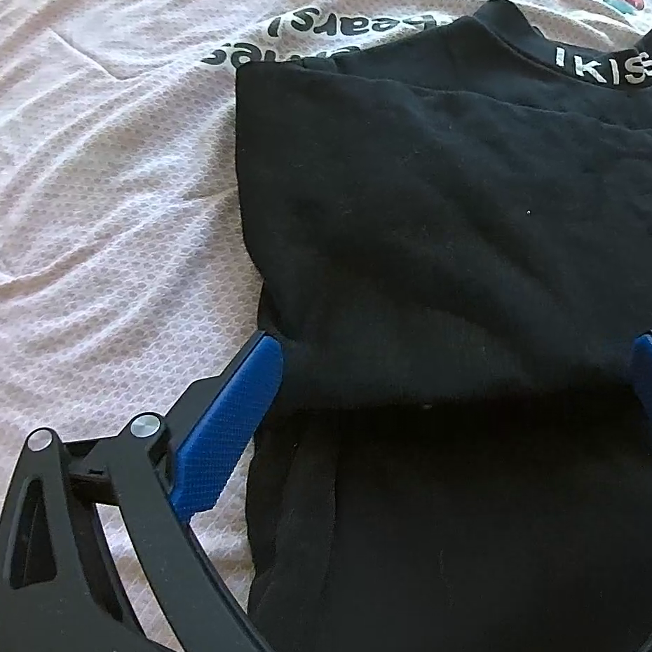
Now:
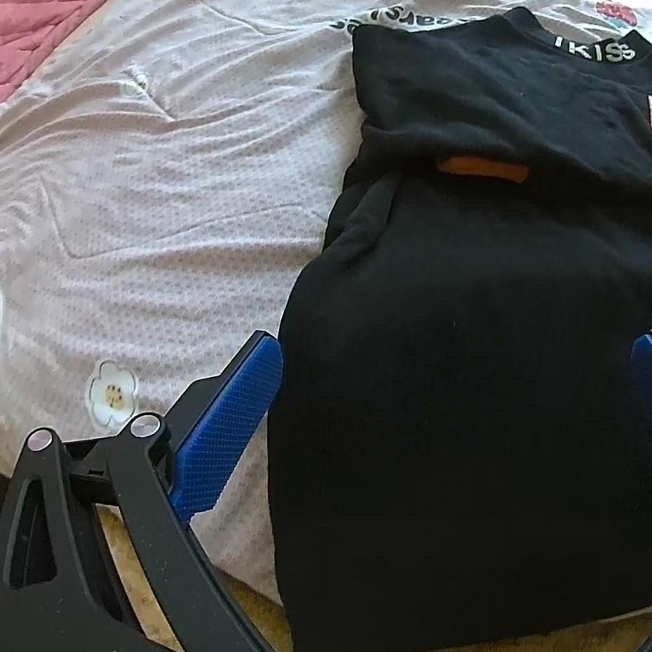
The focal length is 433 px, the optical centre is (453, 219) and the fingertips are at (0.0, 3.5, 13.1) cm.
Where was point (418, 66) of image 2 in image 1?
[340, 163]
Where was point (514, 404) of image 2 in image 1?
out of view
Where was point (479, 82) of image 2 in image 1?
[452, 193]
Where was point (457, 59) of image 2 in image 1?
[409, 134]
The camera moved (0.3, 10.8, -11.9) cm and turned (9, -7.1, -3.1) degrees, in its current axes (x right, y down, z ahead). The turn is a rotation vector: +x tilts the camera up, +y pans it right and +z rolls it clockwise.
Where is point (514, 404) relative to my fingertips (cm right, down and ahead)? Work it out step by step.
In image 1: out of view, so can't triangulate
Estimated depth: about 16.2 cm
Right of the camera: about 2.5 cm
Down from the camera: about 7.5 cm
Offset = (right, down, depth) - fingertips = (2.5, 7.5, 16.2) - (0.0, 3.5, 13.1) = (2.5, 4.0, 3.1) cm
Between the fingers? no
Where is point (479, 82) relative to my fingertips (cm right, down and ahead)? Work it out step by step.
In image 1: (452, 193)
Lens distortion: small
With the camera's turn undone = (452, 193) rotated by (-9, 7.1, 3.1) degrees = (506, 263)
Shift in y = 263 - 82 = 181 px
Pixels from centre = 263 - 219 = 44 px
Depth = (focal length * move down - pixels from centre * move ahead) / shift = (433 * 10.8 - 44 * (-11.9)) / 181 = (4676.4 - (-523.6)) / 181 = 5200 / 181 = 28.7 cm
Right of the camera: about 1.8 cm
Down from the camera: about -9.4 cm
Offset = (right, down, depth) - fingertips = (1.8, -9.4, 28.7) - (0.0, 3.5, 13.1) = (1.8, -12.9, 15.6) cm
Between the fingers? no
